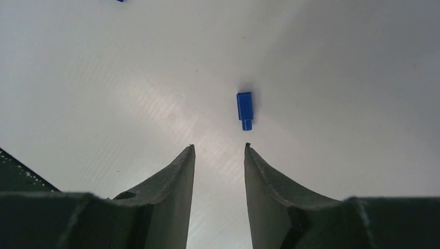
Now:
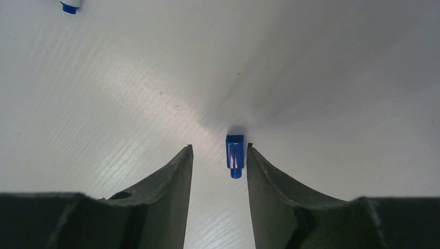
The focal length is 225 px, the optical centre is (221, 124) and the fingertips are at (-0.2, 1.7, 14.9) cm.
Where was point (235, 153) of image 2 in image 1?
[245, 105]
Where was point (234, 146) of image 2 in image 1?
[244, 97]
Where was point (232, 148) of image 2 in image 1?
[242, 100]
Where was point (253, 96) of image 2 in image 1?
[257, 54]
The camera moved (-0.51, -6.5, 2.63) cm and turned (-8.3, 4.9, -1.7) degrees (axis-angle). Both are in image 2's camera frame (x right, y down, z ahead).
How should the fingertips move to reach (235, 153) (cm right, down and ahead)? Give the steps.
In image 1: (245, 105)
Lens distortion: small
With the camera's turn undone = (245, 105) rotated by (8.3, -4.9, 1.7) degrees = (227, 72)
Shift in y = 72 - 153 = -81 px
Pixels from centre = 72 - 124 = -52 px
Depth = (focal length * move down - pixels from centre * move ahead) / shift = (225 * (-6.5) - (-52) * 2.63) / (-81) = (-1462.5 - (-136.76)) / (-81) = -1325.74 / (-81) = 16.4 cm
Right of the camera = (x - centre x) * depth / focal length = (235 - 221) * 16.4 / 225 = 1.0 cm
Down from the camera = (y - centre y) * depth / focal length = (153 - 124) * 16.4 / 225 = 2.1 cm
From the fingertips = (right, down, depth) - fingertips = (1.0, 2.1, 16.4) - (-0.2, 1.7, 14.9) = (1.2, 0.4, 1.5) cm
Between the fingers? maybe
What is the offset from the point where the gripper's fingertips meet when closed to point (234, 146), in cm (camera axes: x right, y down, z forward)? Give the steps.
In image 1: (244, 97)
Lens distortion: small
With the camera's turn undone = (244, 97) rotated by (8.3, -4.9, 1.7) degrees = (226, 64)
Shift in y = 64 - 146 = -82 px
Pixels from centre = 64 - 124 = -60 px
Depth = (focal length * move down - pixels from centre * move ahead) / shift = (225 * (-6.5) - (-60) * 2.63) / (-82) = (-1462.5 - (-157.8)) / (-82) = -1304.7 / (-82) = 15.9 cm
Right of the camera = (x - centre x) * depth / focal length = (234 - 221) * 15.9 / 225 = 0.9 cm
Down from the camera = (y - centre y) * depth / focal length = (146 - 124) * 15.9 / 225 = 1.6 cm
From the fingertips = (right, down, depth) - fingertips = (0.9, 1.6, 15.9) - (-0.2, 1.7, 14.9) = (1.1, -0.1, 1.0) cm
Between the fingers? maybe
